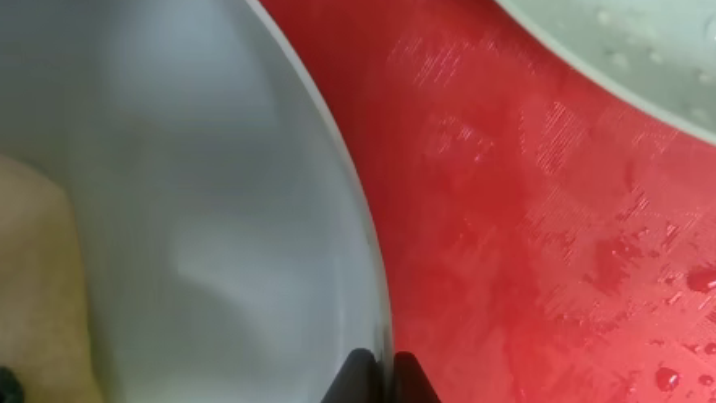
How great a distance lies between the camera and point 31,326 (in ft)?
0.391

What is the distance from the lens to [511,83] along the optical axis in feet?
0.310

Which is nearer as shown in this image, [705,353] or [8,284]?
[705,353]

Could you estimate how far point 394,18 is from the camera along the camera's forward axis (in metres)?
0.096

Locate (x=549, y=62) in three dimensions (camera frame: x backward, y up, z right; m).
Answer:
(-0.092, 0.025, 0.035)

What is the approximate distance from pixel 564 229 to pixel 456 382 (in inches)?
1.59

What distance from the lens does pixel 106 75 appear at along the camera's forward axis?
0.110m

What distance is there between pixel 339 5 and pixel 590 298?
74 mm

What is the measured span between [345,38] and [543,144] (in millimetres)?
42

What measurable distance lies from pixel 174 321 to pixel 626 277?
96mm

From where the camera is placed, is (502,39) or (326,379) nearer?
(502,39)

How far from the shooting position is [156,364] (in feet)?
0.410

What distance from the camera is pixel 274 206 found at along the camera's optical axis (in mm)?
109

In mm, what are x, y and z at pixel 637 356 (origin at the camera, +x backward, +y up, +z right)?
(-102, -31, 55)

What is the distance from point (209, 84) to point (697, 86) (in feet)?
0.284

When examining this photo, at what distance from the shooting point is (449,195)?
10.2 cm

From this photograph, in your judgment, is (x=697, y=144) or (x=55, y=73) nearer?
(x=697, y=144)

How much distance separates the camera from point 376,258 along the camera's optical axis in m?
0.108

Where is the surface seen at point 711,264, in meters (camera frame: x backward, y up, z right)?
(-0.094, -0.012, 0.066)

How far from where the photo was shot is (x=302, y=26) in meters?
0.101

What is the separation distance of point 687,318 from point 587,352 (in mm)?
20
